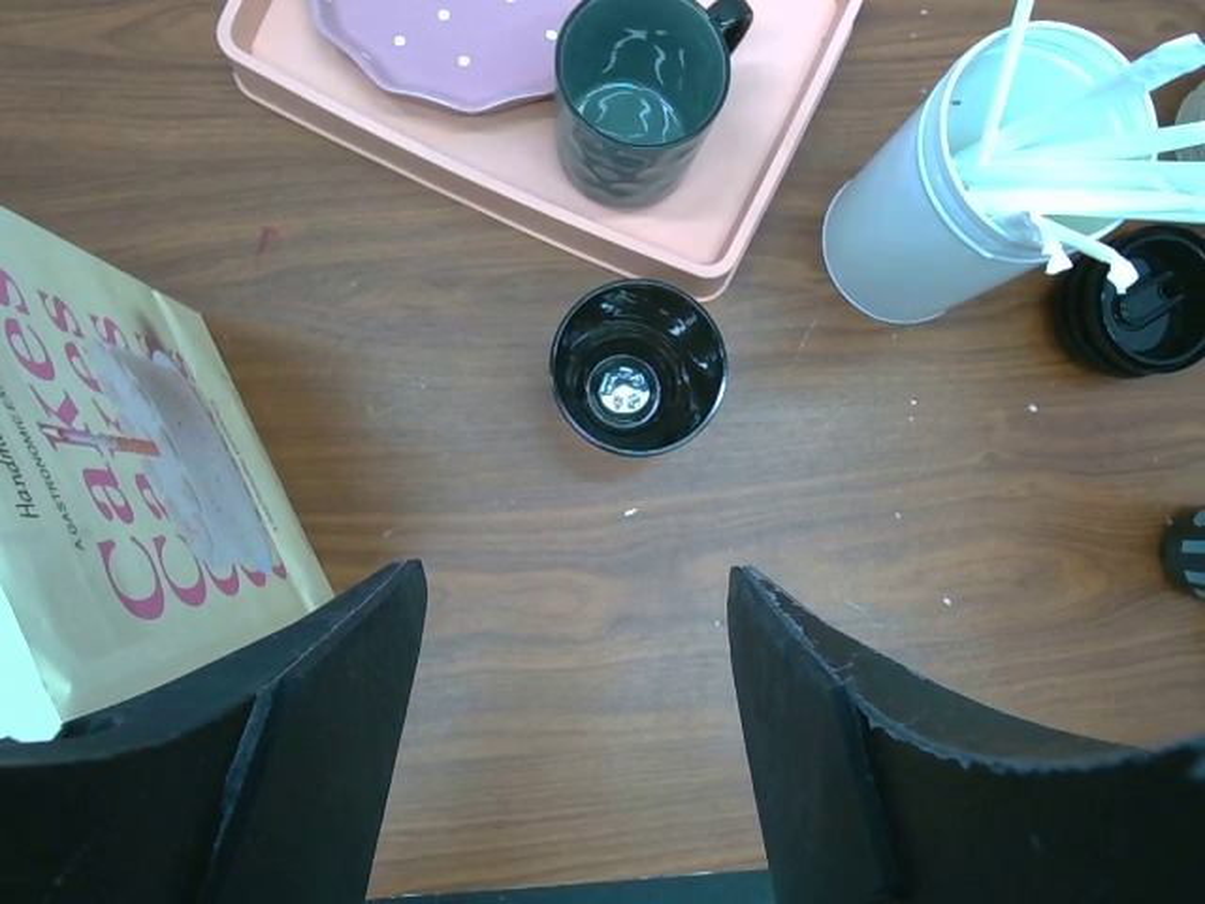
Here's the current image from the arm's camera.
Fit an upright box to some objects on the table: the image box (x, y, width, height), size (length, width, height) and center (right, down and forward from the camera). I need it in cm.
black cup: [550, 279, 177, 177], [8.7, 8.6, 9.1], [1.6, -4.1, 42.0] cm

